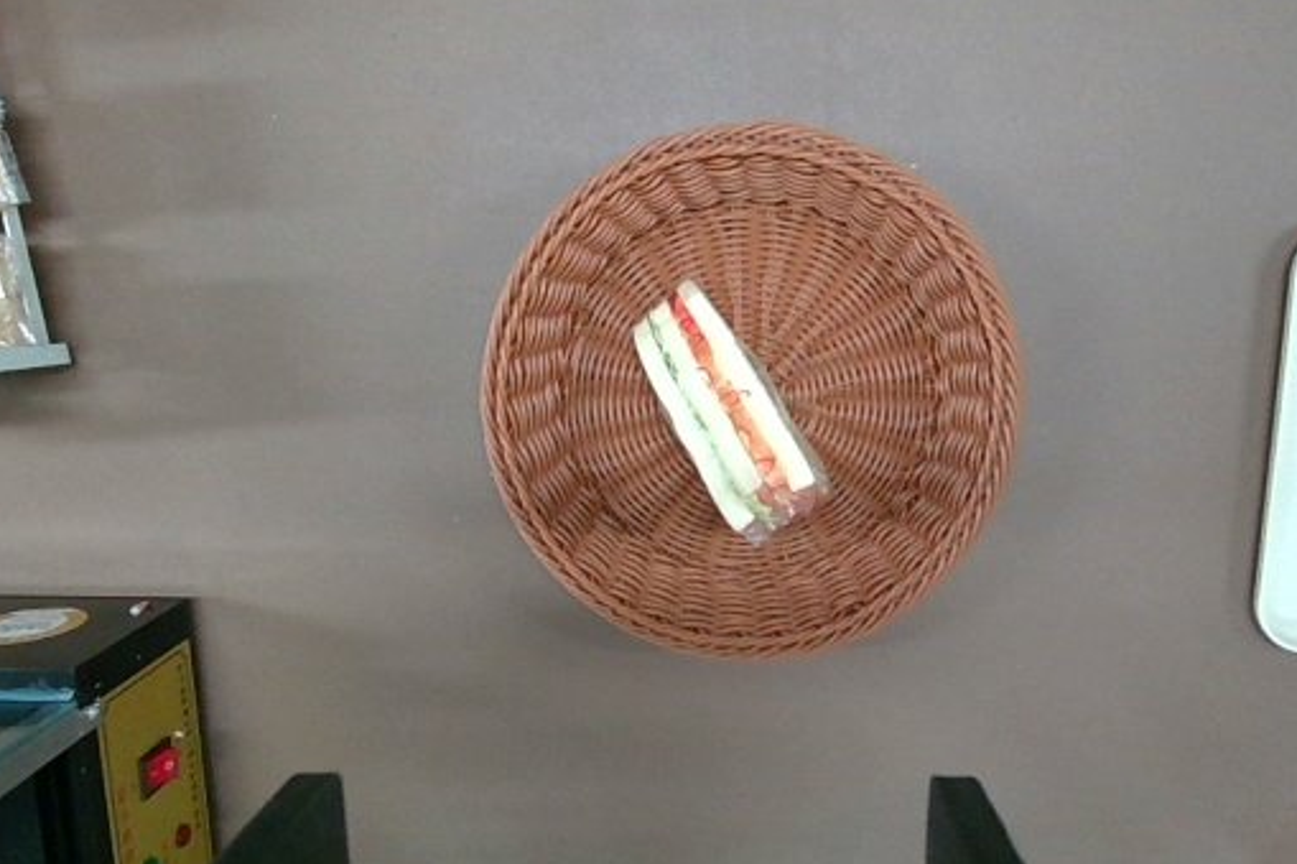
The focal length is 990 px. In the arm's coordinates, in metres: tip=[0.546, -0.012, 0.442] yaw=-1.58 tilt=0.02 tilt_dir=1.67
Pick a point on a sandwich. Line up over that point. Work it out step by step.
Sandwich: at (724, 414)
Going straight down, the gripper lands at: (699, 468)
Offset right in the image ≈ 0.013 m
Offset up in the image ≈ 0.025 m
Image right, in the arm's axes = (cos(yaw), sin(yaw)) = (cos(-1.58), sin(-1.58)) = (-0.009, -1.000)
Image up, in the arm's axes = (-sin(yaw), cos(yaw)) = (1.000, -0.009)
Move = offset right × image right + offset up × image up = 0.013 × (-0.009, -1.000) + 0.025 × (1.000, -0.009) = (0.025, -0.013) m
Goal = tip + move = (0.546, -0.012) + (0.025, -0.013) = (0.571, -0.025) m
Length of the move = √(0.025² + (-0.013)²) = 0.028 m
Lined up before moving (within 0.02 m)? 0.028 ≥ 0.02, so no
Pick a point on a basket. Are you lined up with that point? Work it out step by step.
Basket: at (916, 233)
Going straight down, the gripper lands at: (699, 468)
Offset right in the image ≈ 0.116 m
Offset up in the image ≈ 0.116 m
Image right, in the arm's axes = (cos(yaw), sin(yaw)) = (cos(-1.58), sin(-1.58)) = (-0.009, -1.000)
Image up, in the arm's axes = (-sin(yaw), cos(yaw)) = (1.000, -0.009)
Move = offset right × image right + offset up × image up = 0.116 × (-0.009, -1.000) + 0.116 × (1.000, -0.009) = (0.115, -0.117) m
Goal = tip + move = (0.546, -0.012) + (0.115, -0.117) = (0.661, -0.129) m
Length of the move = √(0.115² + (-0.117)²) = 0.164 m
Lined up (within 0.02 m)? 0.164 ≥ 0.02, so no
